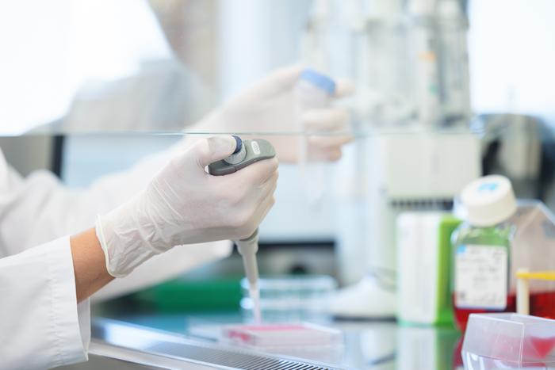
Prompt: Report the longest visible dimension of the green liquid bottle at (483,249). (Unit: m) Just the number.
Response: 0.154

Prompt: How wide is the bottle label at (481,276), so I know how far to open the claw (m)? Just the number.
Response: 0.051

Prompt: How wide does the white bottle cap at (488,200) measure (m)? Just the number.
Response: 0.048

Prompt: Can you tell how far the white latex glove at (188,207) is from the camera (m)? Just the number.
Response: 0.909

